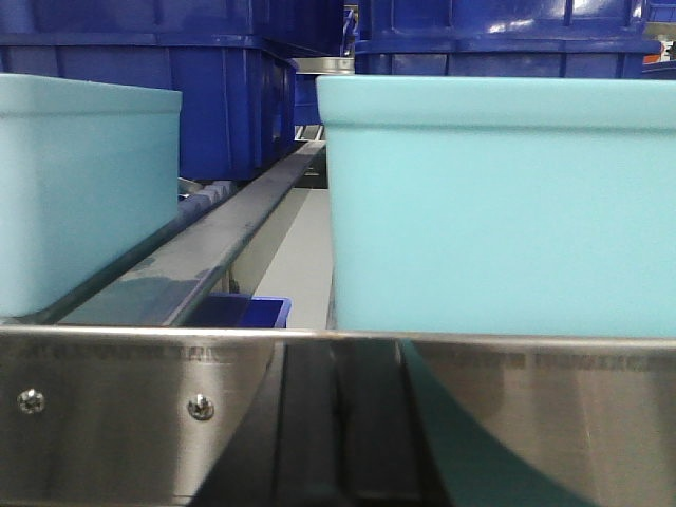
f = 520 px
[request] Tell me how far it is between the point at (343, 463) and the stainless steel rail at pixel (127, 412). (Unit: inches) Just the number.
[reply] 6.1
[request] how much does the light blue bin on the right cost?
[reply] can't tell from the photo
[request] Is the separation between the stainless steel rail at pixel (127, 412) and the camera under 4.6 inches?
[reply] no
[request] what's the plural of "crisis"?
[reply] The plural of "crisis" is "crises".
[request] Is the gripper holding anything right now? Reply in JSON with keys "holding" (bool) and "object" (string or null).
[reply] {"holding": false, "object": null}
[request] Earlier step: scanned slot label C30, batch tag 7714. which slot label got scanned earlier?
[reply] The slot label scanned earlier was C30.
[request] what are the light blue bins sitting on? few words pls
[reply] a metal frame or rack
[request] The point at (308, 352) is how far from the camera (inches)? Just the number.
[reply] 4.1
